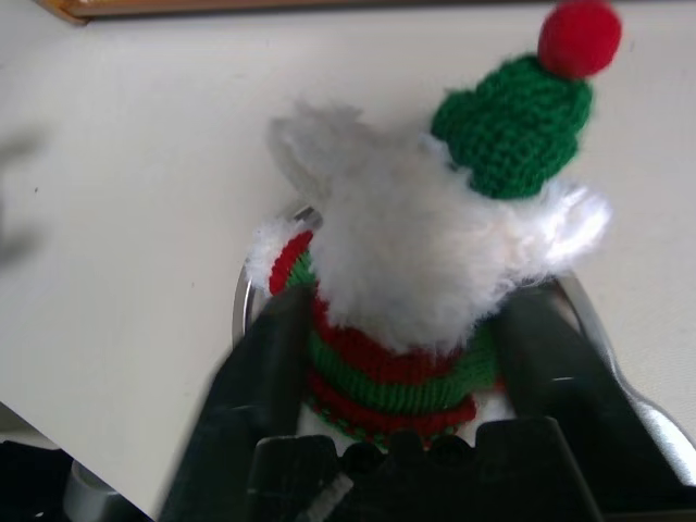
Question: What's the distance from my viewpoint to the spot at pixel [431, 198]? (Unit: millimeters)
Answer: 80

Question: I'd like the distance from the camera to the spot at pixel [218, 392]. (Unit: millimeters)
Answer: 71

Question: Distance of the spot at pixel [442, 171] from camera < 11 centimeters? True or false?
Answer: True.

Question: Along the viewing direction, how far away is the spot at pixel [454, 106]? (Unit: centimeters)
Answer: 8.1

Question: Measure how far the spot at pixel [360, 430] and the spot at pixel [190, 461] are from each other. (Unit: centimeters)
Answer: 4.0

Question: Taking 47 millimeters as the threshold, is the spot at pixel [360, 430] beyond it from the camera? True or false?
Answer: True.

